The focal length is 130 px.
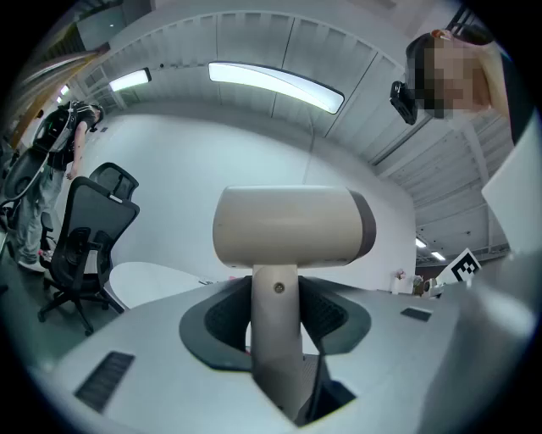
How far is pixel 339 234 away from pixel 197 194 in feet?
3.624

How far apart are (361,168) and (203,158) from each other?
1790 millimetres

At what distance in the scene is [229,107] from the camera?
1353mm

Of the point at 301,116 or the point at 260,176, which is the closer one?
the point at 260,176

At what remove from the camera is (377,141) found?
3.784ft

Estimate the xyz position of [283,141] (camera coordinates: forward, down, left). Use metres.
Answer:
(1.263, -0.787, -0.124)

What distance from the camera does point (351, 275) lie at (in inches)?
37.22

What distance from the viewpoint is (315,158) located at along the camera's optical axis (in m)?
1.262

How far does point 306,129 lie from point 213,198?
53.96 inches

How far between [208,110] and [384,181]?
2.531 meters

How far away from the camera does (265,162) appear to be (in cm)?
114.1

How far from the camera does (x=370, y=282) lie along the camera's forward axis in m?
0.948

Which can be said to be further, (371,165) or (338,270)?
(371,165)

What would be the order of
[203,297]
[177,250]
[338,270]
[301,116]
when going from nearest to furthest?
[203,297] < [177,250] < [338,270] < [301,116]

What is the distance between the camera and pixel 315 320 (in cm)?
6.5

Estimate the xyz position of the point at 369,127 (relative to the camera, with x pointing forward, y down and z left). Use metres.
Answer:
(1.065, -0.992, -1.107)

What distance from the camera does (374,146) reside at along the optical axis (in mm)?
1224

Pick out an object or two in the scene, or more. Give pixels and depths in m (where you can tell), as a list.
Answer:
- handle (274, 340)
- barrel (293, 227): 0.079 m
